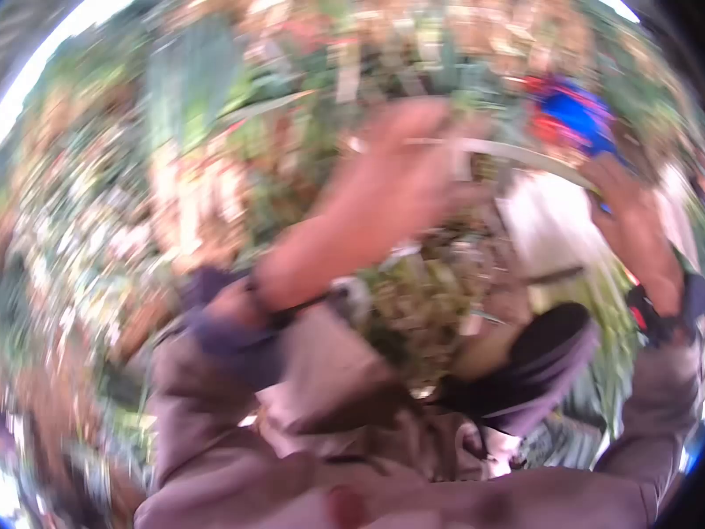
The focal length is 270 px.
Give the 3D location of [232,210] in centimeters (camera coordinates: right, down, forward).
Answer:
(-36.7, -16.7, 76.8)

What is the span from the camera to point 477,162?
0.894 meters

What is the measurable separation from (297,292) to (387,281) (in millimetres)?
427

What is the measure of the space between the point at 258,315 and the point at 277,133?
825mm

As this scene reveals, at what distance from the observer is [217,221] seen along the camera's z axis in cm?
74.5

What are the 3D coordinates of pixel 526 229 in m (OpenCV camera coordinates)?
(0.456, -0.090, 0.596)

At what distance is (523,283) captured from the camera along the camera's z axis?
0.623 m

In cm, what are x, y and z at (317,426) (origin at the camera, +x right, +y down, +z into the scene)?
(-4.9, 25.1, 36.5)

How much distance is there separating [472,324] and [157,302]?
1137 mm

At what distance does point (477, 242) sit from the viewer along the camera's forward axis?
32.48 inches

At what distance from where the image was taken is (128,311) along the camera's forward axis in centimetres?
83.5

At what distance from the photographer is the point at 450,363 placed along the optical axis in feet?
1.999

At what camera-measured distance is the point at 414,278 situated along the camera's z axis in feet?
2.020

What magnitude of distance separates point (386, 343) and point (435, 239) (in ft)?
1.290

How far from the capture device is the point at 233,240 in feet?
2.658

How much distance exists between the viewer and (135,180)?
87.6 centimetres
